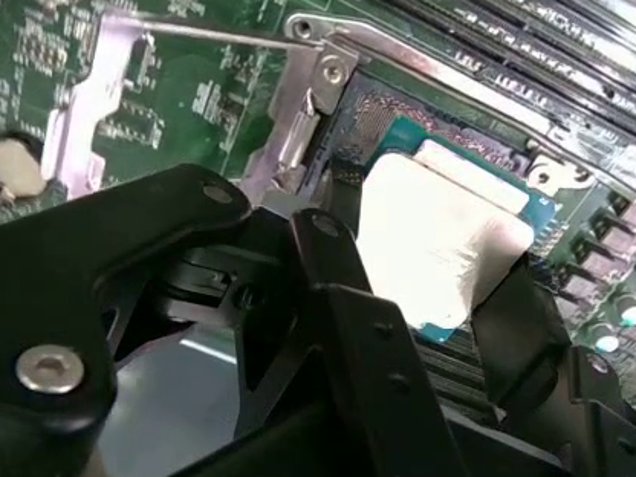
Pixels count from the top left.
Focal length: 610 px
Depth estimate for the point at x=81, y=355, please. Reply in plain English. The camera is 6.6 cm from the point at x=81, y=355.
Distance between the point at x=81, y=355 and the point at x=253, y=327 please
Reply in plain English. I get 4.6 cm.
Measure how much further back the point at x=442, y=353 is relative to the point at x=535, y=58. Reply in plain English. The point at x=442, y=353 sits 5.5 cm further back.
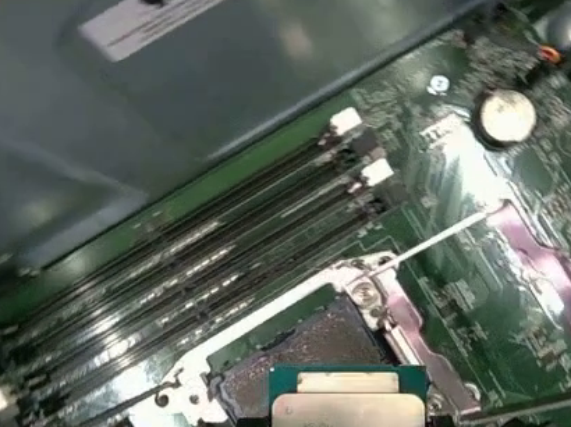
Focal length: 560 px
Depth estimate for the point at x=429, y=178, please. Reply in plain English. The camera is 20.2 cm from the point at x=429, y=178.
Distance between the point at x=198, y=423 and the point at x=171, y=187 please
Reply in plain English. I get 8.4 cm.
